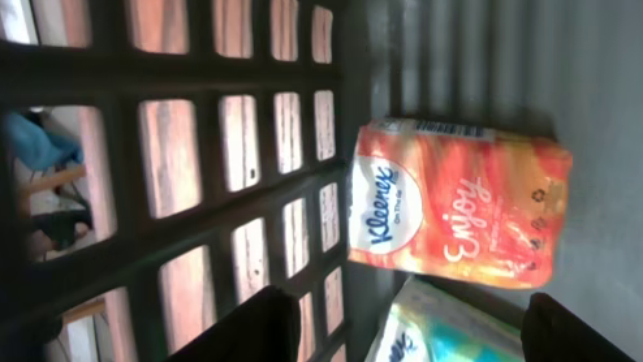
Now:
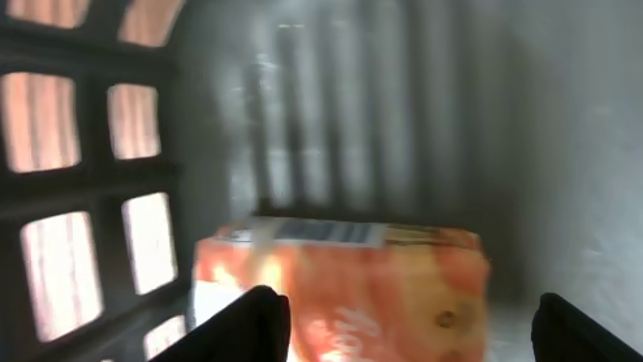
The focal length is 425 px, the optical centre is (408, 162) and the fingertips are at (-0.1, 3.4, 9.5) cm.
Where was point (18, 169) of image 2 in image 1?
[275, 57]
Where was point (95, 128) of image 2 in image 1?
[306, 36]
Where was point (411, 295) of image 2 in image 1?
[514, 175]
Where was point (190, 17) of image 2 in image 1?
out of view
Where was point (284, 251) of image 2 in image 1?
[423, 139]
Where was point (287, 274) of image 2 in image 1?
[425, 154]
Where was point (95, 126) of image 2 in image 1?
[306, 35]
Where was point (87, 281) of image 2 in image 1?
[297, 144]
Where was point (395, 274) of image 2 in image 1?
[504, 160]
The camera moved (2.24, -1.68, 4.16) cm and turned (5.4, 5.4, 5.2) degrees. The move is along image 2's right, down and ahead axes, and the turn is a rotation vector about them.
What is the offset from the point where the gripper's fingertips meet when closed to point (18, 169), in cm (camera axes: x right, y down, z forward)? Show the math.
Match in image 1: (275, 57)
Lens distortion: small
Corrected for the turn = (275, 57) rotated by (-5.4, -5.4, -5.2) degrees = (225, 110)
Parallax in x = 225 - 18 = 207 px
Pixels from centre = 225 - 408 = -183 px
Depth = (focal length · move right - pixels from centre · move ahead) / parallax = (425 · 2.24 - (-183) · 4.16) / 207 = (952 - (-761.28)) / 207 = 1713.28 / 207 = 8.3 cm
Right of the camera = (x - centre x) · depth / focal length = (18 - 408) · 8.3 / 425 = -7.6 cm
Down from the camera = (y - centre y) · depth / focal length = (169 - 162) · 8.3 / 425 = 0.1 cm
From the fingertips = (right, down, depth) - fingertips = (-7.6, 0.1, 8.3) - (-0.1, 3.4, 9.5) = (-7.5, -3.3, -1.2) cm
Would the fingertips close on that exact spot? no
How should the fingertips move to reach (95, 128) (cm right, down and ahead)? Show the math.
Match in image 1: (306, 36)
Lens distortion: small
Corrected for the turn = (306, 36) rotated by (-5.4, -5.4, -5.2) degrees = (256, 87)
Parallax in x = 256 - 95 = 161 px
Pixels from centre = 256 - 408 = -152 px
Depth = (focal length · move right - pixels from centre · move ahead) / parallax = (425 · 2.24 - (-152) · 4.16) / 161 = (952 - (-632.32)) / 161 = 1584.32 / 161 = 9.8 cm
Right of the camera = (x - centre x) · depth / focal length = (95 - 408) · 9.8 / 425 = -7.2 cm
Down from the camera = (y - centre y) · depth / focal length = (128 - 162) · 9.8 / 425 = -0.8 cm
From the fingertips = (right, down, depth) - fingertips = (-7.2, -0.8, 9.8) - (-0.1, 3.4, 9.5) = (-7.1, -4.2, 0.3) cm
Would the fingertips close on that exact spot? no
